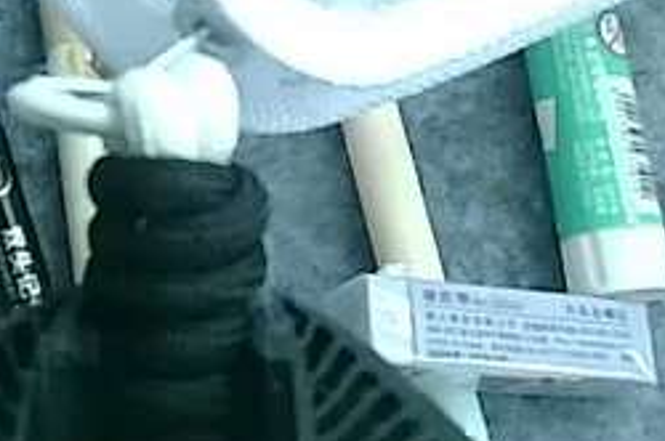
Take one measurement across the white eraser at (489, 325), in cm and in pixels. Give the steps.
Real span ≈ 1.7 cm
Edges: (483, 385), (493, 288)
Span in pixels = sqrt((493 - 483)^2 + (385 - 288)^2) = 98 px
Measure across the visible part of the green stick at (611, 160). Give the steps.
Real span ≈ 1.9 cm
Edges: (547, 175), (648, 153)
Span in pixels = sqrt((648 - 547)^2 + (175 - 153)^2) = 103 px
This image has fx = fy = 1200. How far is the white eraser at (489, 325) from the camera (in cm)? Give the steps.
Distance = focal length * real span / span in pixels = 1200 * 1.7 / 98 = 20.8 cm
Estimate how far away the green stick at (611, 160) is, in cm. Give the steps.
Distance = focal length * real span / span in pixels = 1200 * 1.9 / 103 = 22.1 cm
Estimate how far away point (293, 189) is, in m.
0.242
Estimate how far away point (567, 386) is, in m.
0.220
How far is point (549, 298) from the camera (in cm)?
21.6
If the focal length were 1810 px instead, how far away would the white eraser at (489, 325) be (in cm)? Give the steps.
Distance = focal length * real span / span in pixels = 1810 * 1.7 / 98 = 31.4 cm
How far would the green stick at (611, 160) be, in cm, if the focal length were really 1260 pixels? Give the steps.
Distance = focal length * real span / span in pixels = 1260 * 1.9 / 103 = 23.2 cm
